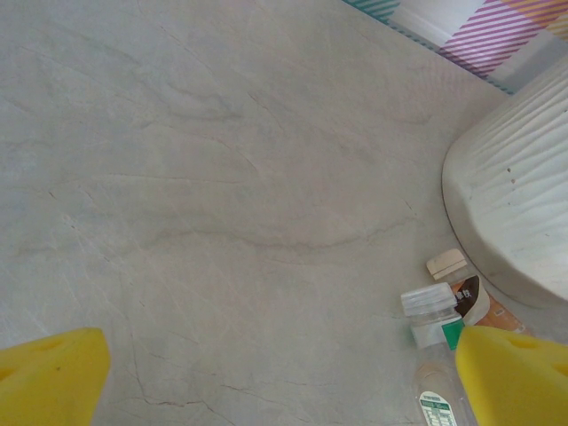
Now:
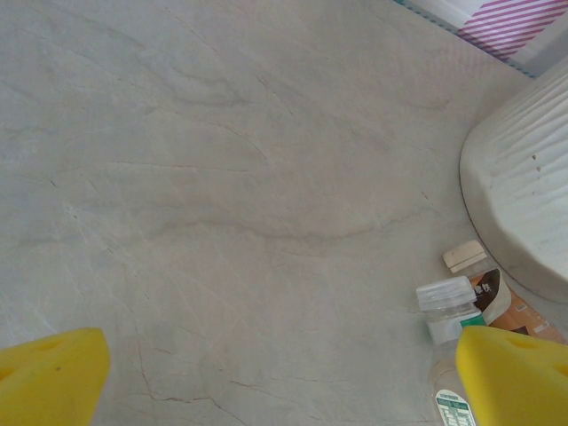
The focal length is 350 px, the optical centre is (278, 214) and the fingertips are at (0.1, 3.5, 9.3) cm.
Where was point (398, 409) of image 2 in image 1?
[384, 411]
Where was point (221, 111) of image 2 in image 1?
[214, 125]
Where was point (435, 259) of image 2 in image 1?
[418, 267]
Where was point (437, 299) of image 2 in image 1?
[421, 304]
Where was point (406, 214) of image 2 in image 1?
[391, 223]
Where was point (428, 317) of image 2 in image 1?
[412, 322]
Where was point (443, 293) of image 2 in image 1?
[426, 298]
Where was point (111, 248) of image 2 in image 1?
[107, 257]
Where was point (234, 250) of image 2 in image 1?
[226, 259]
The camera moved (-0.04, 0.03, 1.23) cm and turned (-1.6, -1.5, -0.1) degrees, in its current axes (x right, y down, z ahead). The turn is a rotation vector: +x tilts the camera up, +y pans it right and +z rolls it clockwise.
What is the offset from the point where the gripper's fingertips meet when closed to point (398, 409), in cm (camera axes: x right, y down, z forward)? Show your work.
Match in image 1: (384, 411)
Lens distortion: small
Corrected for the turn = (384, 411) rotated by (1.6, 1.5, 0.1) degrees = (392, 400)
Shift in y = 400 − 409 = -9 px, too small to triangulate
Estimated depth ≈ 25.7 cm
Right of the camera ≈ 8.9 cm
Down from the camera ≈ 14.5 cm
Offset = (right, down, depth) − fingertips = (8.9, 14.5, 25.7) − (0.1, 3.5, 9.3) = (8.8, 11.0, 16.4) cm
Between the fingers? no
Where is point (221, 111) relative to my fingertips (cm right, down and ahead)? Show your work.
Match in image 1: (214, 125)
Lens distortion: small
Corrected for the turn = (214, 125) rotated by (1.6, 1.5, 0.1) degrees = (223, 115)
Shift in y = 115 − 111 = 4 px, too small to triangulate
Estimated depth ≈ 29.2 cm
Right of the camera = (x − centre x) × depth ÷ focal length = (221 − 278) × 29.2 ÷ 350 = -4.8 cm
Down from the camera = (y − centre y) × depth ÷ focal length = (111 − 214) × 29.2 ÷ 350 = -8.6 cm
Offset = (right, down, depth) − fingertips = (-4.8, -8.6, 29.2) − (0.1, 3.5, 9.3) = (-4.9, -12.1, 19.9) cm
Between the fingers? no
